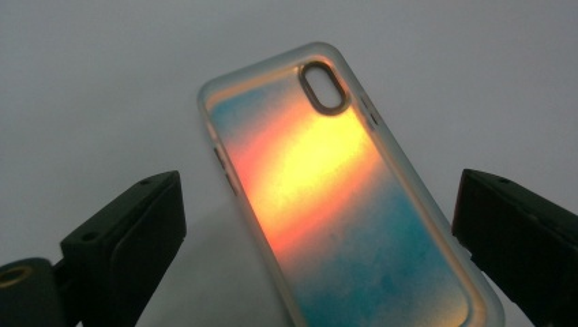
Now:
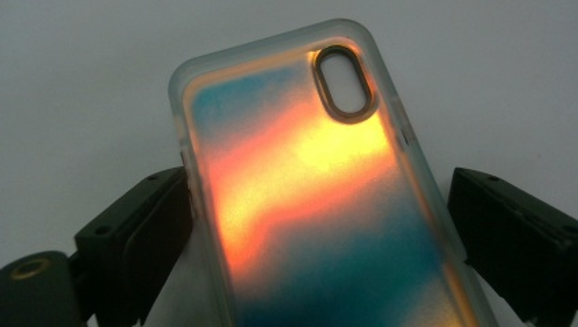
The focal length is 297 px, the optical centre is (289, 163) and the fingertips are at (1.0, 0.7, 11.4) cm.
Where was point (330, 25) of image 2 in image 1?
[309, 47]
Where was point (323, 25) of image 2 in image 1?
[304, 48]
